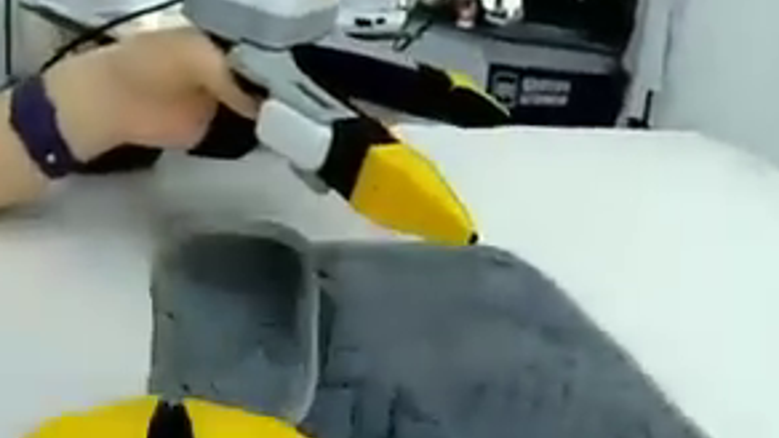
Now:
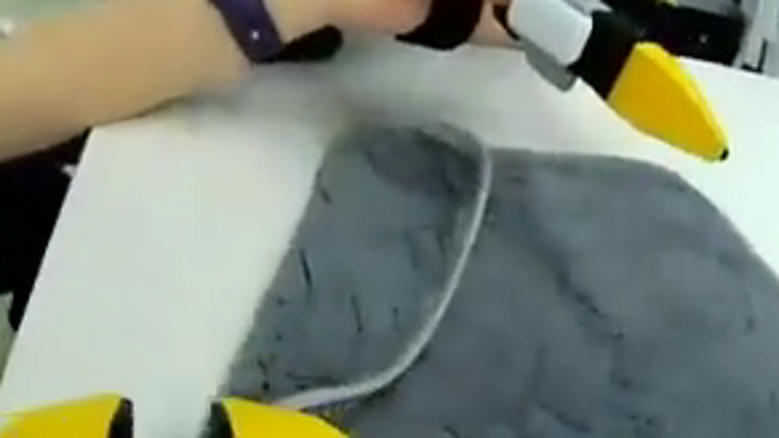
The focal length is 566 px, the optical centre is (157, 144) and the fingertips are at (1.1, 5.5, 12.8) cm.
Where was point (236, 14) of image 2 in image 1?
[34, 140]
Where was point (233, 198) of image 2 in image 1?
[55, 304]
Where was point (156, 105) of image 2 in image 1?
out of view
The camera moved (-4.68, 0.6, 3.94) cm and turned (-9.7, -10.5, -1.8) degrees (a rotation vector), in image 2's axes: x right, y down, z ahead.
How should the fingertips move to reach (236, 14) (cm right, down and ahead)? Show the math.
In image 1: (34, 140)
Lens distortion: small
Without the rotation = (34, 140) rotated by (9.7, 10.5, 1.8) degrees = (140, 42)
Shift in x = 140 - 236 = -96 px
Pixels from centre = 140 - 157 = -17 px
Depth = (focal length * move right - pixels from centre * move ahead) / shift = (566 * (-4.68) - (-17) * 3.94) / (-96) = (-2648.88 - (-66.98)) / (-96) = -2581.9 / (-96) = 26.9 cm
Right of the camera = (x - centre x) * depth / focal length = (236 - 157) * 26.9 / 566 = 3.8 cm
Down from the camera = (y - centre y) * depth / focal length = (14 - 144) * 26.9 / 566 = -6.2 cm
From the fingertips = (right, down, depth) - fingertips = (3.8, -6.2, 26.9) - (1.1, 5.5, 12.8) = (2.7, -11.7, 14.1) cm
Would closing now pinch that exact spot? no
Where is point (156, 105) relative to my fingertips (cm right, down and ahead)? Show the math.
In image 1: out of view, so can't triangulate
Depth ≈ 32.6 cm
Right of the camera = (x - centre x) * depth / focal length = (156 - 157) * 32.6 / 566 = -0.1 cm
Down from the camera = (y - centre y) * depth / focal length = (105 - 144) * 32.6 / 566 = -2.2 cm
From the fingertips = (right, down, depth) - fingertips = (-0.1, -2.2, 32.6) - (1.1, 5.5, 12.8) = (-1.2, -7.7, 19.8) cm
Would closing now pinch that exact spot? no
